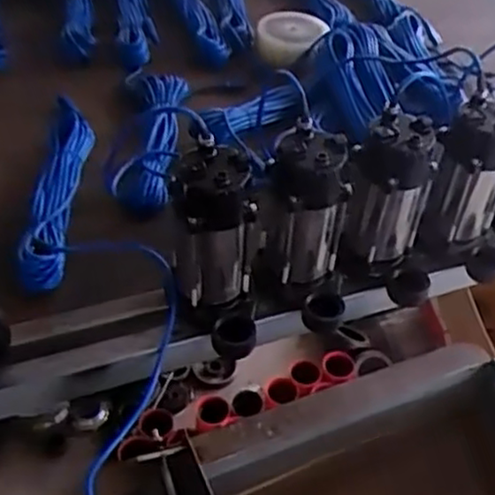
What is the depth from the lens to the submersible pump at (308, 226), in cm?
90.7
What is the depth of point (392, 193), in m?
0.898
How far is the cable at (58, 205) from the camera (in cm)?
103.2
